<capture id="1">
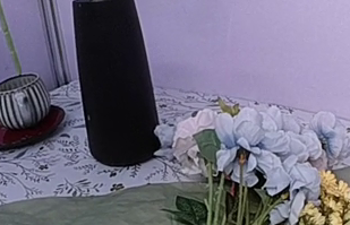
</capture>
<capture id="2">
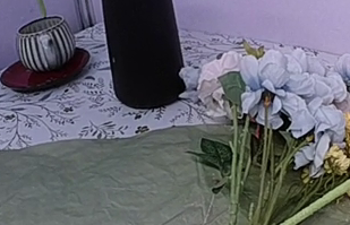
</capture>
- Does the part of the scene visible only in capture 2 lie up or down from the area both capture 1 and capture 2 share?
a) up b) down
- b)
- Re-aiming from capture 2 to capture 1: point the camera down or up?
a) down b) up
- b)
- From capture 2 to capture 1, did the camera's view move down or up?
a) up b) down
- a)
